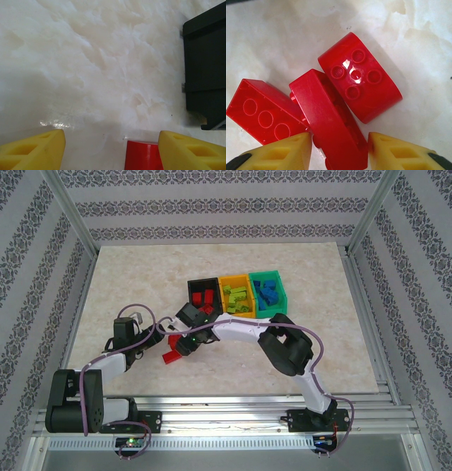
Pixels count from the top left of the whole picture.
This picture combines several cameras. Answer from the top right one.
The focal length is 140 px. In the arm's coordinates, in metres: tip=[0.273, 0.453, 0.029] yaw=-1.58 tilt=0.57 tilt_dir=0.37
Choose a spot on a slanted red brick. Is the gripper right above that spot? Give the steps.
Slanted red brick: pixel (261, 113)
Going straight down, the gripper lands at: (339, 139)
Error right in the picture ≈ -0.057 m
Error up in the picture ≈ 0.016 m
Picture right, in the arm's axes = (cos(yaw), sin(yaw)) = (cos(-1.58), sin(-1.58)) = (-0.009, -1.000)
Picture up, in the arm's axes = (-sin(yaw), cos(yaw)) = (1.000, -0.009)
Move = error right × picture right + error up × picture up = -0.057 × (-0.009, -1.000) + 0.016 × (1.000, -0.009) = (0.017, 0.057) m
New position = tip + move = (0.273, 0.453) + (0.017, 0.057) = (0.290, 0.510) m
Distance to move = √(0.017² + 0.057²) = 0.059 m
Lined up (within 0.02 m)? 0.059 ≥ 0.02, so no
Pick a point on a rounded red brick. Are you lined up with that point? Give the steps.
Rounded red brick: pixel (360, 79)
Going straight down, the gripper lands at: (339, 139)
Error right in the picture ≈ 0.015 m
Error up in the picture ≈ 0.038 m
Picture right, in the arm's axes = (cos(yaw), sin(yaw)) = (cos(-1.58), sin(-1.58)) = (-0.009, -1.000)
Picture up, in the arm's axes = (-sin(yaw), cos(yaw)) = (1.000, -0.009)
Move = error right × picture right + error up × picture up = 0.015 × (-0.009, -1.000) + 0.038 × (1.000, -0.009) = (0.038, -0.015) m
New position = tip + move = (0.273, 0.453) + (0.038, -0.015) = (0.311, 0.438) m
Distance to move = √(0.038² + (-0.015)²) = 0.041 m
Lined up (within 0.02 m)? 0.041 ≥ 0.02, so no
